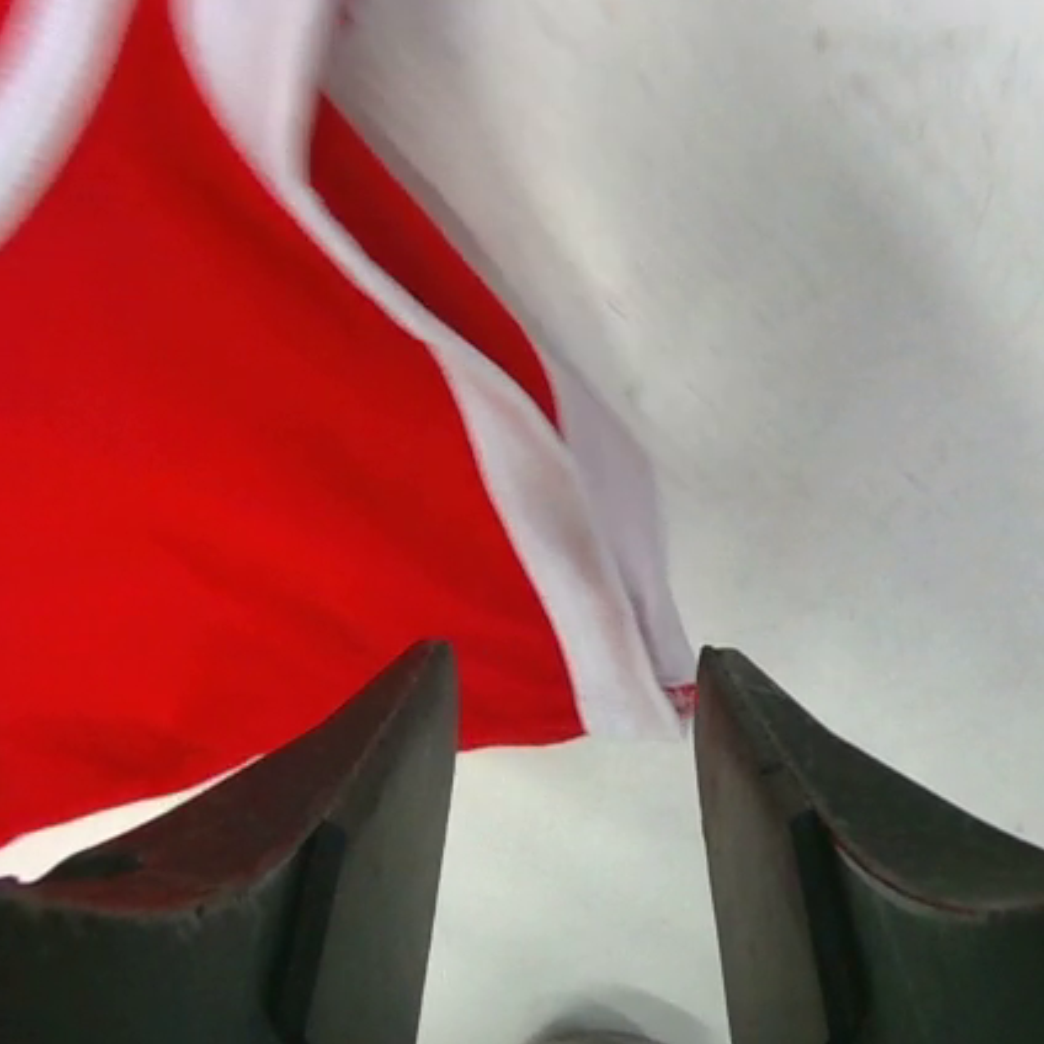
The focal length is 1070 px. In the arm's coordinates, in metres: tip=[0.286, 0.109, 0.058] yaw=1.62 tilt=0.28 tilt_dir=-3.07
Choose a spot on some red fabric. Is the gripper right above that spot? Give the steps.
Red fabric: pixel (119, 488)
Going straight down, the gripper lands at: (576, 487)
Error right in the image ≈ -0.078 m
Error up in the image ≈ 0.002 m
Image right, in the arm's axes = (cos(yaw), sin(yaw)) = (cos(1.62), sin(1.62)) = (-0.049, 0.999)
Image up, in the arm's axes = (-sin(yaw), cos(yaw)) = (-0.999, -0.049)
Move = error right × image right + error up × image up = -0.078 × (-0.049, 0.999) + 0.002 × (-0.999, -0.049) = (0.002, -0.078) m
New position = tip + move = (0.286, 0.109) + (0.002, -0.078) = (0.288, 0.031) m
Distance to move = √(0.002² + (-0.078)²) = 0.078 m
Lined up (within 0.02 m)? 0.078 ≥ 0.02, so no
